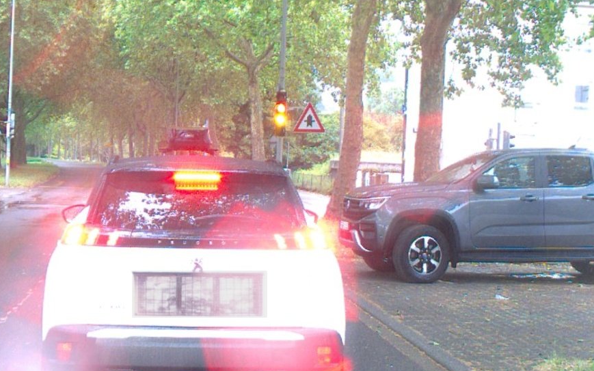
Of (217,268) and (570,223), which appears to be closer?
(217,268)

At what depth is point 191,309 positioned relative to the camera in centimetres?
594

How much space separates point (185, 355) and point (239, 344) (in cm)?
31

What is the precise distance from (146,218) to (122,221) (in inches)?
5.9

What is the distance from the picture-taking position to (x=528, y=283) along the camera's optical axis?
15367mm

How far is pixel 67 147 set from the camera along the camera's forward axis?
599cm

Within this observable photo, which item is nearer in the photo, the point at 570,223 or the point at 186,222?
the point at 186,222

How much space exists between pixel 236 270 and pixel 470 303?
290 inches

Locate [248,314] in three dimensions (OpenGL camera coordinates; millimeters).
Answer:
(-263, -664, -5963)

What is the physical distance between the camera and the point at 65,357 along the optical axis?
5893 millimetres

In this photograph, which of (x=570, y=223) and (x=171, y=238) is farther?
(x=570, y=223)

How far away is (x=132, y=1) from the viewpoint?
49183mm

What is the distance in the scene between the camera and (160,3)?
51658 millimetres

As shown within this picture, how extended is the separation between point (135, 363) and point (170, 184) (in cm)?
93

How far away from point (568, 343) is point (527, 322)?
1.55 metres

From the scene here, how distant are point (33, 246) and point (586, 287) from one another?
1073 cm

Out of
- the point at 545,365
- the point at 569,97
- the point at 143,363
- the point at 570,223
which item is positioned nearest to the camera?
the point at 143,363

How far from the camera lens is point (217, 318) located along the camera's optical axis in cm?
592

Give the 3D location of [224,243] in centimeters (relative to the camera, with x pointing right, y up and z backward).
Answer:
(-39, -30, -595)

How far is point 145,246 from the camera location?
597 centimetres

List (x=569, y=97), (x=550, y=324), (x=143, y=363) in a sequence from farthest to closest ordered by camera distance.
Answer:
(x=569, y=97), (x=550, y=324), (x=143, y=363)

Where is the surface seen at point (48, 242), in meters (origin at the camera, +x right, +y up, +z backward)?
(-1.36, -0.30, -5.98)

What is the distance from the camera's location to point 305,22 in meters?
36.2
